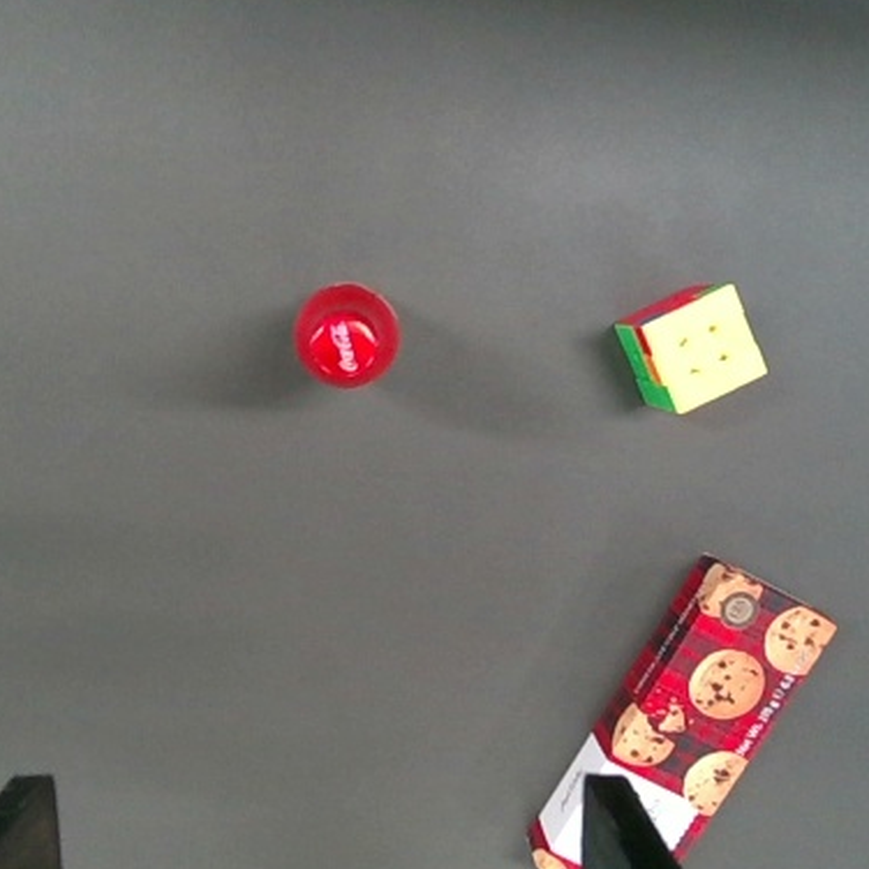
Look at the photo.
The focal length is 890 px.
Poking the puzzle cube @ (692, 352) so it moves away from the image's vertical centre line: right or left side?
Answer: left
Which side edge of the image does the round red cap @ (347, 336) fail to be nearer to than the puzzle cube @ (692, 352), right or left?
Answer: right
